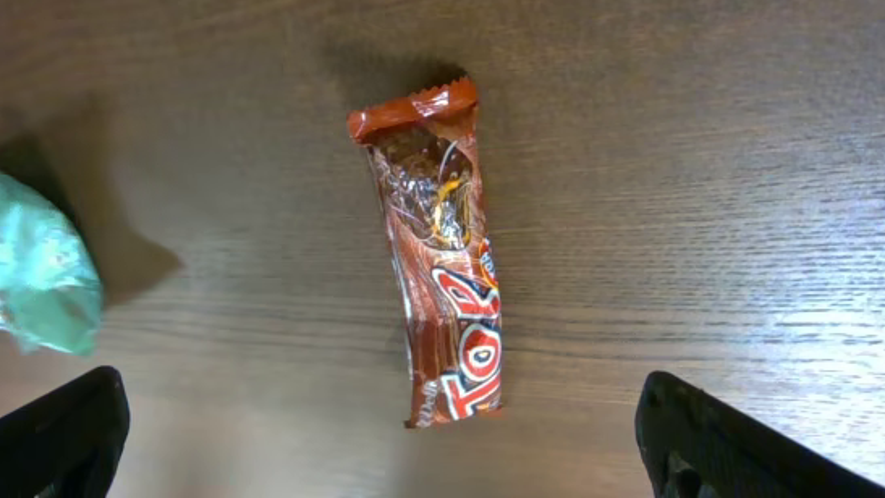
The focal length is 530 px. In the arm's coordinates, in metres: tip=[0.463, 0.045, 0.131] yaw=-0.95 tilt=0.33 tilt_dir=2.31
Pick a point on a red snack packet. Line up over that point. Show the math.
Red snack packet: at (414, 131)
Spot straight below the gripper: (492, 144)
Gap right in the picture ≈ -0.027 m
Gap up in the picture ≈ 0.011 m
Picture right, in the arm's axes = (cos(yaw), sin(yaw)) = (cos(-0.95), sin(-0.95)) = (0.582, -0.813)
Picture up, in the arm's axes = (-sin(yaw), cos(yaw)) = (0.813, 0.582)
Move = gap right × picture right + gap up × picture up = -0.027 × (0.582, -0.813) + 0.011 × (0.813, 0.582) = (-0.007, 0.028) m
New position = tip + move = (0.463, 0.045) + (-0.007, 0.028) = (0.456, 0.073) m
Distance to move = √((-0.007)² + 0.028²) = 0.029 m
Lined up before moving (within 0.02 m)? 0.029 ≥ 0.02, so no
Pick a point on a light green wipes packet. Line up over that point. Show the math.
Light green wipes packet: at (23, 274)
Spot straight below the gripper: (492, 144)
Gap right in the picture ≈ -0.248 m
Gap up in the picture ≈ -0.092 m
Picture right, in the arm's axes = (cos(yaw), sin(yaw)) = (cos(-0.95), sin(-0.95)) = (0.582, -0.813)
Picture up, in the arm's axes = (-sin(yaw), cos(yaw)) = (0.813, 0.582)
Move = gap right × picture right + gap up × picture up = -0.248 × (0.582, -0.813) + (-0.092) × (0.813, 0.582) = (-0.219, 0.148) m
New position = tip + move = (0.463, 0.045) + (-0.219, 0.148) = (0.244, 0.193) m
Distance to move = √((-0.219)² + 0.148²) = 0.264 m
Lined up before moving (within 0.02 m)? 0.264 ≥ 0.02, so no
